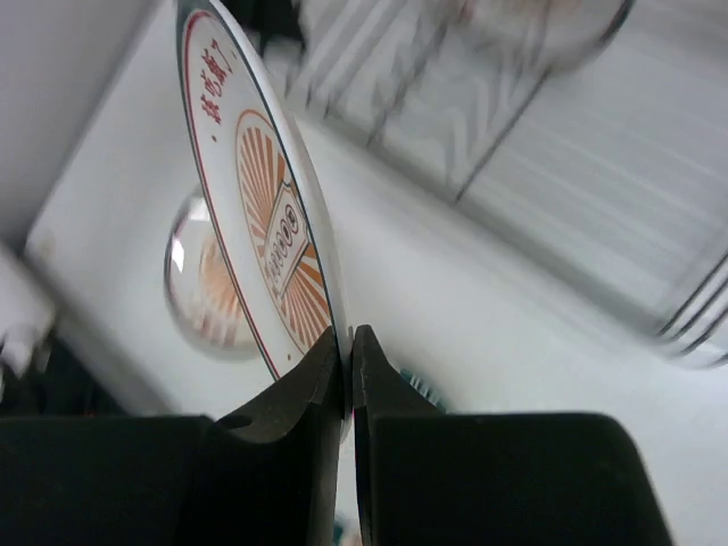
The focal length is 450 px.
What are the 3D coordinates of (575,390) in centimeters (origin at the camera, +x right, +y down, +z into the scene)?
(17.1, 9.4, 36.5)

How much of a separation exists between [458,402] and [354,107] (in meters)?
0.316

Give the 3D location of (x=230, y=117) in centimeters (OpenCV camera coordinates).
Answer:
(-5.3, -6.2, 17.5)

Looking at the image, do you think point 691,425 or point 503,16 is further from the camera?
point 503,16

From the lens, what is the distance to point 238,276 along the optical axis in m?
0.232

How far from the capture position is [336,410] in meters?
0.088

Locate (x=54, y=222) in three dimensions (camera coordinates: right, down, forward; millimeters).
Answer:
(-441, -76, 628)

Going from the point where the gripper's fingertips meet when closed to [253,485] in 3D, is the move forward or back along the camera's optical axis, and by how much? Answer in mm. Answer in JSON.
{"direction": "back", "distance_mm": 107}

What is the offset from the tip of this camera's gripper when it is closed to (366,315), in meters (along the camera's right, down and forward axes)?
(0.006, 0.019, 0.290)

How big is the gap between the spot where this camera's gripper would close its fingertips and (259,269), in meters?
0.077

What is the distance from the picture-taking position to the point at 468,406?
394 millimetres

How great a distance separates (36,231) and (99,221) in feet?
0.422

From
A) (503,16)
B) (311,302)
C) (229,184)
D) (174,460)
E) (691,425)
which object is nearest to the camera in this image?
(174,460)

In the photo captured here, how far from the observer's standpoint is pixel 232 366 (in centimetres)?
48.7

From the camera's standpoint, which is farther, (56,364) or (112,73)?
(112,73)

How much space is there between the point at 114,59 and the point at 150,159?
240 mm

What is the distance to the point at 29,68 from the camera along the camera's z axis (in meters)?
0.602

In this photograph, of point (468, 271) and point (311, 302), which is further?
point (468, 271)

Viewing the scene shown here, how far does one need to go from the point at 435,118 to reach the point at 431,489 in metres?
0.449

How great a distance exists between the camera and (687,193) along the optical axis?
35.5 centimetres

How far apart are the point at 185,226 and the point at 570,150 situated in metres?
0.413

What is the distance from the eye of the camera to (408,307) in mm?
425

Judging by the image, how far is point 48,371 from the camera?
0.587m

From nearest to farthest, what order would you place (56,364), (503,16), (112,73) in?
1. (503,16)
2. (56,364)
3. (112,73)

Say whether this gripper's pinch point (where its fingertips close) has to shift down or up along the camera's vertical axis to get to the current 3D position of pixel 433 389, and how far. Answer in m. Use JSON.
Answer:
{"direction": "down", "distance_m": 0.083}

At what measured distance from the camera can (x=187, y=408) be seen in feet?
1.647

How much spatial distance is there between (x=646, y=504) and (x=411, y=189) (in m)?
0.424
